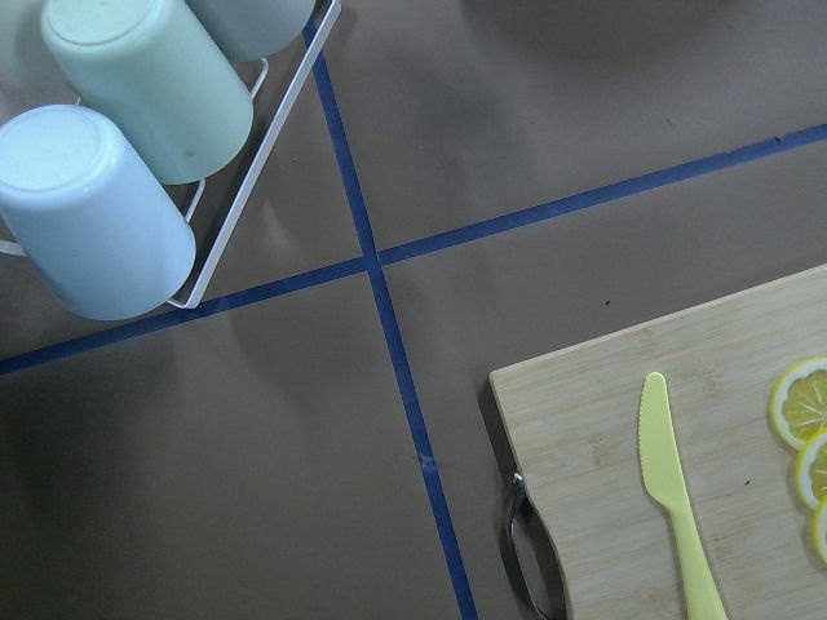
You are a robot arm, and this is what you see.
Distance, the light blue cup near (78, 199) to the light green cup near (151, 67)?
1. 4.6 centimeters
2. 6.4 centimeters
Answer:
2
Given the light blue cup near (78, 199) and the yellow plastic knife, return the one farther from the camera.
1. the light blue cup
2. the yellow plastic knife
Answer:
2
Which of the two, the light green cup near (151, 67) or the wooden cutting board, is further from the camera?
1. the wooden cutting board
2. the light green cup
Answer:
1
